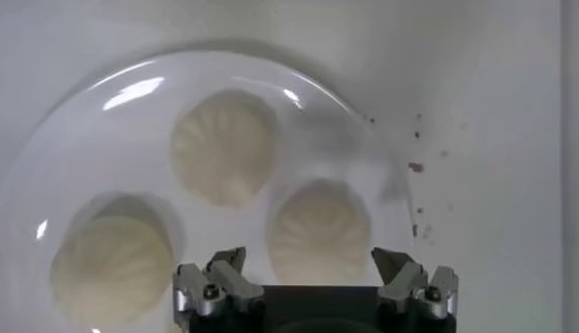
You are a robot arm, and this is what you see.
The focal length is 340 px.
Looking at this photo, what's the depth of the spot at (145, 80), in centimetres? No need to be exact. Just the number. 26
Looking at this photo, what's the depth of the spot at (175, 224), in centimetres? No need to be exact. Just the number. 27
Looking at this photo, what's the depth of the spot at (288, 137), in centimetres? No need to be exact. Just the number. 28
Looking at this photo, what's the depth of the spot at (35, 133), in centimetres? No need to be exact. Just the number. 25
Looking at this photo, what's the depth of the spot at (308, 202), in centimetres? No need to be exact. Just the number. 28
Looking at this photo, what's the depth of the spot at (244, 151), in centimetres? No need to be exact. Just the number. 28
